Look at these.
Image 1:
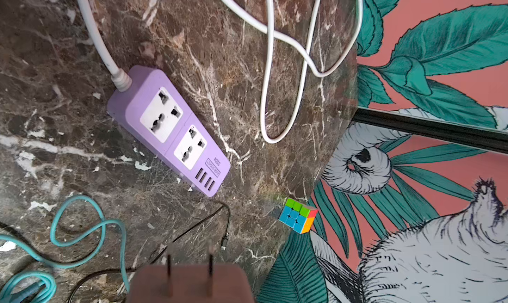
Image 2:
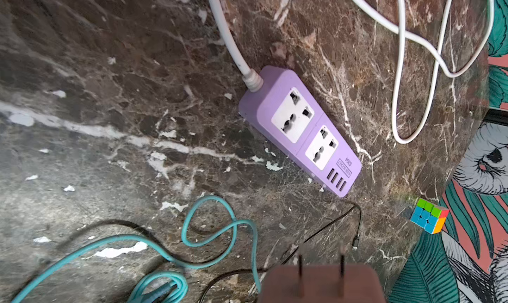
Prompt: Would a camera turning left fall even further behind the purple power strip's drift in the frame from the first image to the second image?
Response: Yes.

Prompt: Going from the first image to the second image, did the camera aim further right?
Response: No.

